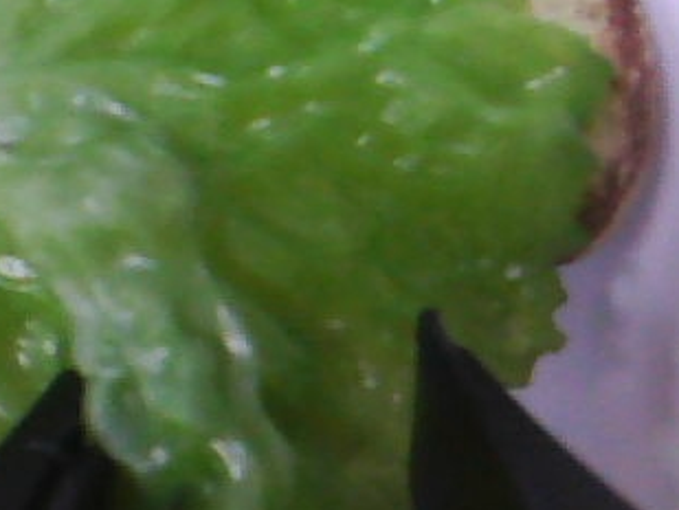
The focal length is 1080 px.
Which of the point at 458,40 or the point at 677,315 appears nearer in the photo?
the point at 458,40

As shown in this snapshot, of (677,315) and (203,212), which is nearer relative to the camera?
(203,212)

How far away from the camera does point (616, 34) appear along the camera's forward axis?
144 mm

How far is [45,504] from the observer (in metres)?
0.087

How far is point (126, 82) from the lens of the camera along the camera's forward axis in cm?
11.3

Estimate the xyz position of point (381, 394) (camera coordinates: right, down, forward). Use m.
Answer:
(0.004, 0.015, 0.118)

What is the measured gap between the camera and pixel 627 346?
15.5 cm

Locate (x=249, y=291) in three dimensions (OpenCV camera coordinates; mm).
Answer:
(-9, 4, 110)

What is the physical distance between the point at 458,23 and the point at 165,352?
0.180ft

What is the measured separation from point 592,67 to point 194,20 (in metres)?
0.049

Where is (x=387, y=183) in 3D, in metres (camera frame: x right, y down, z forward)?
(0.005, -0.008, 0.122)

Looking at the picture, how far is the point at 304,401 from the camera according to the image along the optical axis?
0.364ft

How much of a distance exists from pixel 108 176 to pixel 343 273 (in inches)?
1.11

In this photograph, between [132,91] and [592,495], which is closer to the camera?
[592,495]

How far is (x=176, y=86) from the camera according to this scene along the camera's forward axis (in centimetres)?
11.4

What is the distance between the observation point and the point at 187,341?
3.87 inches

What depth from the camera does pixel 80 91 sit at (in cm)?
11.1

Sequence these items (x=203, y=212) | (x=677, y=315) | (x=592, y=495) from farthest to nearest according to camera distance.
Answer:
(x=677, y=315), (x=203, y=212), (x=592, y=495)

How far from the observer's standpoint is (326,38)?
4.87 inches

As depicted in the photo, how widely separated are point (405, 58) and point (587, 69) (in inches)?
0.92

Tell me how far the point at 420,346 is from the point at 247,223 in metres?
0.023

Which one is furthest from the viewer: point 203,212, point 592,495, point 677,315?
point 677,315
